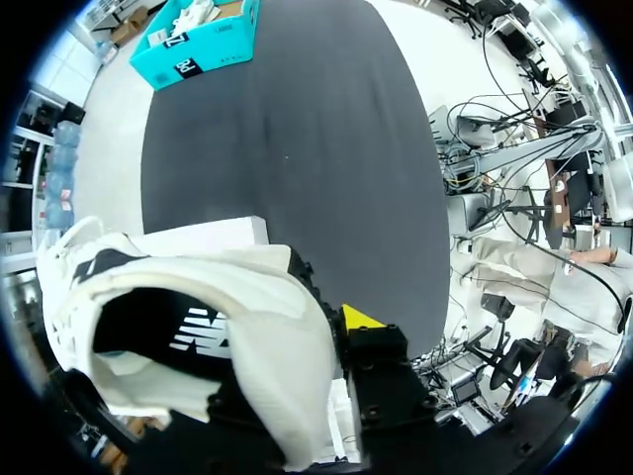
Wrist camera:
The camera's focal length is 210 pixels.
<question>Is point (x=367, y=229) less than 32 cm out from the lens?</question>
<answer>nope</answer>
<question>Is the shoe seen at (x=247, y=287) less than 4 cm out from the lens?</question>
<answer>nope</answer>
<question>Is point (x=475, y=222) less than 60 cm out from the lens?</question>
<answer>nope</answer>
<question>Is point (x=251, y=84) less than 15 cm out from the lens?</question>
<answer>nope</answer>
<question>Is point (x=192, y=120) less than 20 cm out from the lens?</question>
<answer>nope</answer>
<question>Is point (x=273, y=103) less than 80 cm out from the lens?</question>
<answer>yep</answer>
